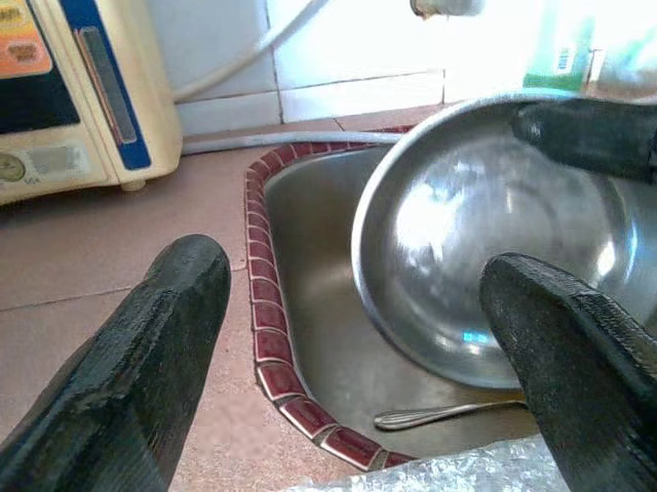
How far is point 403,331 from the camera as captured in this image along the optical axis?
198 millimetres

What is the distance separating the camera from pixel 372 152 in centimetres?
39.9

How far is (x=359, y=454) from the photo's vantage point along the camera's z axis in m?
0.136

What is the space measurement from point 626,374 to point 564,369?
0.014m

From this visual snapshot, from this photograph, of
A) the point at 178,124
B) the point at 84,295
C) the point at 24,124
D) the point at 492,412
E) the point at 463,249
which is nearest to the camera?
the point at 463,249

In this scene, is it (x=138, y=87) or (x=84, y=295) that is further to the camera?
(x=138, y=87)

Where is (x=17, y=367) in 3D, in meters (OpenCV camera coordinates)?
(-0.139, 0.055, 0.183)

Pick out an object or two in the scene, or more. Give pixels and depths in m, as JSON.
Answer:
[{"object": "spoon", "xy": [452, 413], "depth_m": 0.307}]

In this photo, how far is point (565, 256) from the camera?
0.193m

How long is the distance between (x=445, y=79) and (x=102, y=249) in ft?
1.315

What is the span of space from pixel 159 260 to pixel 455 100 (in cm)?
47.7

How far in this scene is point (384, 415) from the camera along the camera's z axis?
31.0 centimetres

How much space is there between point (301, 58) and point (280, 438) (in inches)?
15.30

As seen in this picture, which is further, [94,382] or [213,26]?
[213,26]

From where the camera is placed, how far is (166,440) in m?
0.069

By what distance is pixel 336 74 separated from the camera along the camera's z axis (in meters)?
0.445

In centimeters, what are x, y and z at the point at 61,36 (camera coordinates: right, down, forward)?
(-15.7, -12.3, 24.0)

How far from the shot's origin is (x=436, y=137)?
195 millimetres
